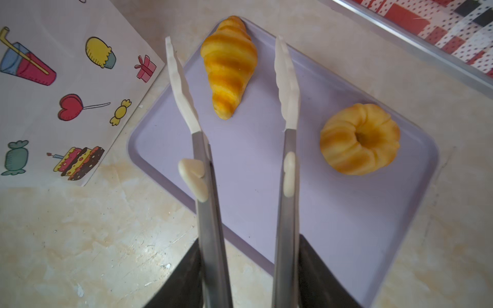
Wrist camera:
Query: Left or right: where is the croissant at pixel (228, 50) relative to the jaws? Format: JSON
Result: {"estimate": "left"}
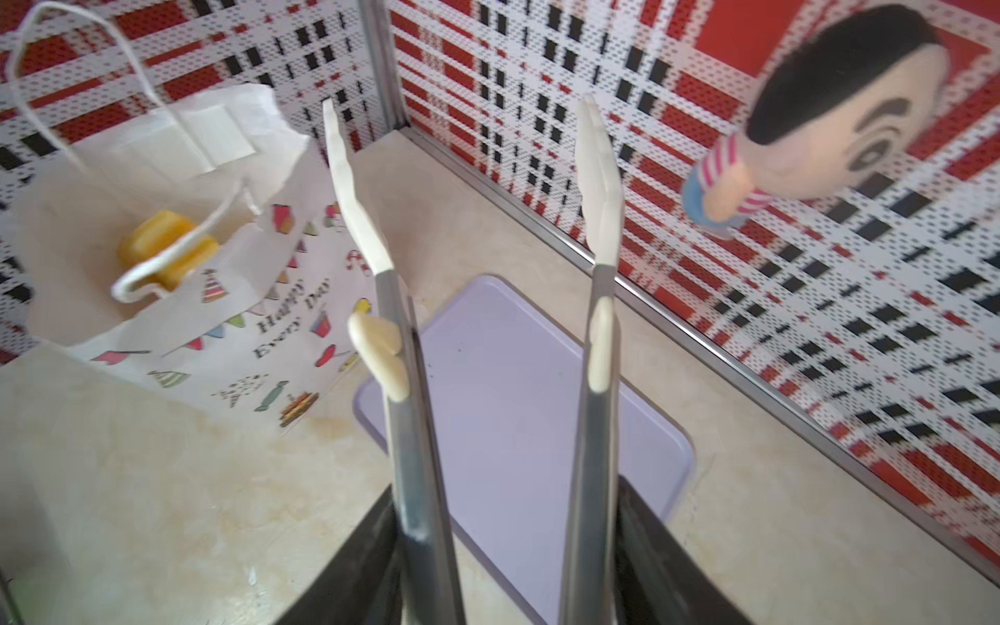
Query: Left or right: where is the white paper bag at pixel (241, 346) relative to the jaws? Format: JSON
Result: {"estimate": "left"}
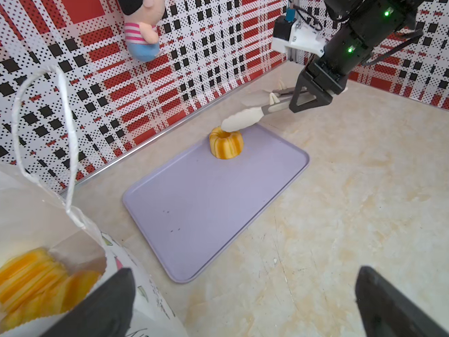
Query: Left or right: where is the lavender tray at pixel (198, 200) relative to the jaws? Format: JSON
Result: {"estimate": "left"}
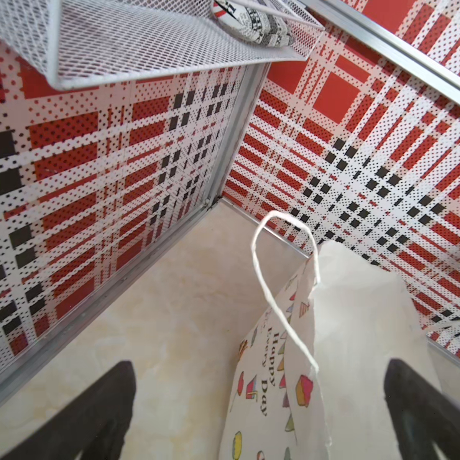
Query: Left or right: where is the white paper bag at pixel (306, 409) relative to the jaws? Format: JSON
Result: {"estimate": "right"}
